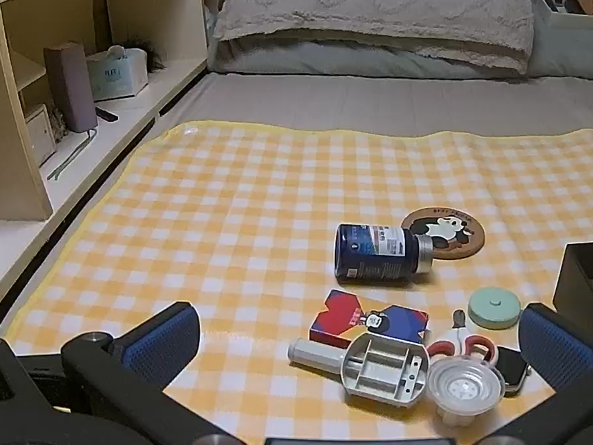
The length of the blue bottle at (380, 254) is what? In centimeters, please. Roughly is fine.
9 cm
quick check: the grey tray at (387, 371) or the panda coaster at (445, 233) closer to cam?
the grey tray
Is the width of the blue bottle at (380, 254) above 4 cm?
yes
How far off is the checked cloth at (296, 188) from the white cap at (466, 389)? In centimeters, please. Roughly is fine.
38 cm
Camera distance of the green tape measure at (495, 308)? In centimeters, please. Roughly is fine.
43 cm
